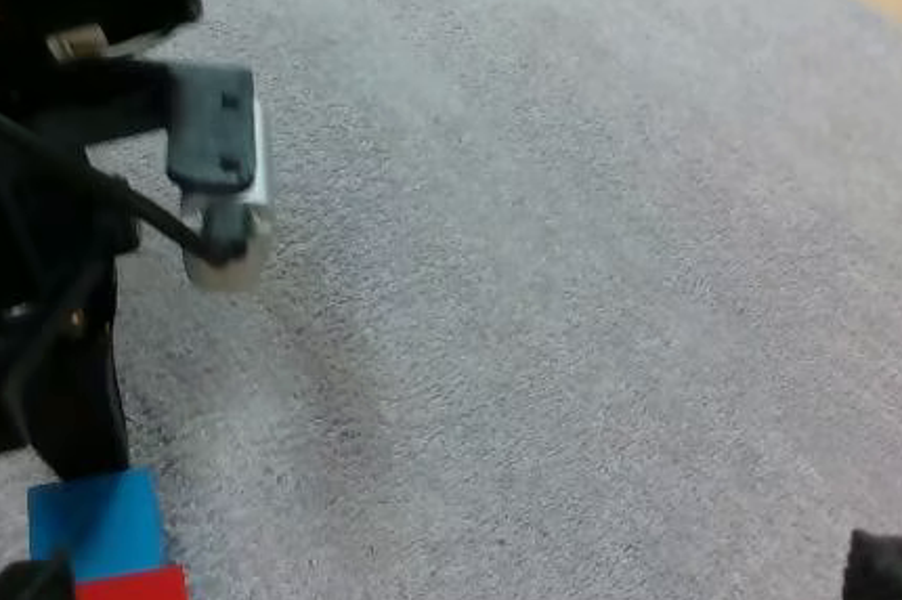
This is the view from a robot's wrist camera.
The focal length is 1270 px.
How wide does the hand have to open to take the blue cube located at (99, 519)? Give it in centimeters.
Approximately 4.1cm.
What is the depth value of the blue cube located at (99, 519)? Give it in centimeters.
It's roughly 41.3cm from the lens.
